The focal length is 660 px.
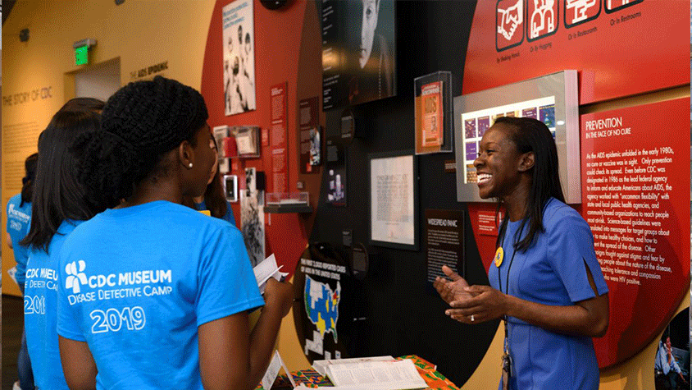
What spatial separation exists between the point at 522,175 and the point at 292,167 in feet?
9.13

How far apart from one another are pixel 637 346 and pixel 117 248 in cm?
176

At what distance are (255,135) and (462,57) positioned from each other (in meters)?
2.28

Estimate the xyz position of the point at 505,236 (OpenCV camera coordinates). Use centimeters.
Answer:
(51, 13, 210)

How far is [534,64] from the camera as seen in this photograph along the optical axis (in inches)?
105

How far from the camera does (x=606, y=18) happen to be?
234 centimetres

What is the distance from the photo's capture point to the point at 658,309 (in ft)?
6.97

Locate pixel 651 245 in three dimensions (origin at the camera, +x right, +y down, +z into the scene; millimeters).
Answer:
(1000, 166, 2156)

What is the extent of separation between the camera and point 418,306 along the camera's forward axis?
3.48 metres

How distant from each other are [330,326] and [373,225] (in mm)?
817

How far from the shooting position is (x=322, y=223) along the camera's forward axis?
4.35 meters

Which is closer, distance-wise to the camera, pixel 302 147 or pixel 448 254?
pixel 448 254

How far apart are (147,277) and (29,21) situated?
8628 millimetres

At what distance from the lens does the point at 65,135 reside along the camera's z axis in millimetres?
1917

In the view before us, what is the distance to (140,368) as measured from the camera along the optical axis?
1.24 meters

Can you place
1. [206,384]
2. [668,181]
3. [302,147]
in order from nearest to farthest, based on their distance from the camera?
[206,384] → [668,181] → [302,147]

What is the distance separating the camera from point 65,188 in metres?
1.88

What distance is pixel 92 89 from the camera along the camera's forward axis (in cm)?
788

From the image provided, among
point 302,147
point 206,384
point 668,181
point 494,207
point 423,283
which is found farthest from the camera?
point 302,147

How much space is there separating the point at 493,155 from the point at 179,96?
1.14 m

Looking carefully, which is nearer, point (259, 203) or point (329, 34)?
point (329, 34)

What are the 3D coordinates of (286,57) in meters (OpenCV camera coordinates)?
(-0.42, -0.97, 4.66)

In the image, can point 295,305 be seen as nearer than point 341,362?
No
